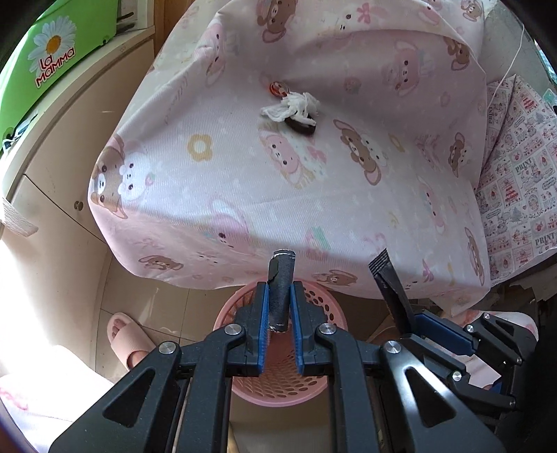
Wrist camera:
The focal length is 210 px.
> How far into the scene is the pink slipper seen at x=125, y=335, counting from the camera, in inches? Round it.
roughly 15 inches
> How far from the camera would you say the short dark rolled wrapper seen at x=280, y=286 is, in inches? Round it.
roughly 5 inches
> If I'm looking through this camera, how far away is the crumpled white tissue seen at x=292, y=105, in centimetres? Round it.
roughly 20 centimetres
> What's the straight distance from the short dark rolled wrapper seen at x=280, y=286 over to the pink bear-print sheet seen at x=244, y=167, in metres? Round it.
roughly 0.11 metres
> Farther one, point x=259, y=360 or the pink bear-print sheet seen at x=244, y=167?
the pink bear-print sheet seen at x=244, y=167
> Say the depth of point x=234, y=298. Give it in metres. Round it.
roughly 0.33 metres
